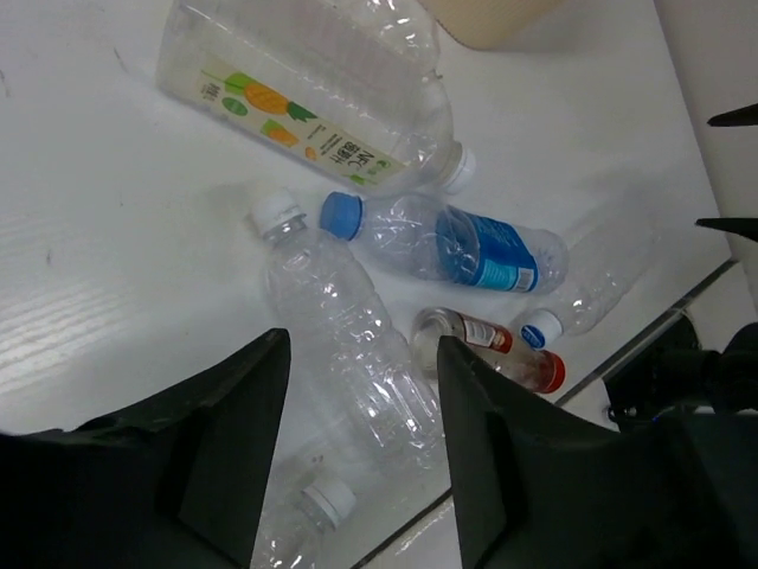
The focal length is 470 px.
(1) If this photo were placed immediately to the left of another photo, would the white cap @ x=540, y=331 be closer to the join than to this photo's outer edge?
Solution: yes
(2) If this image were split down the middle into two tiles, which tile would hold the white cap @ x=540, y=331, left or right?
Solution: right
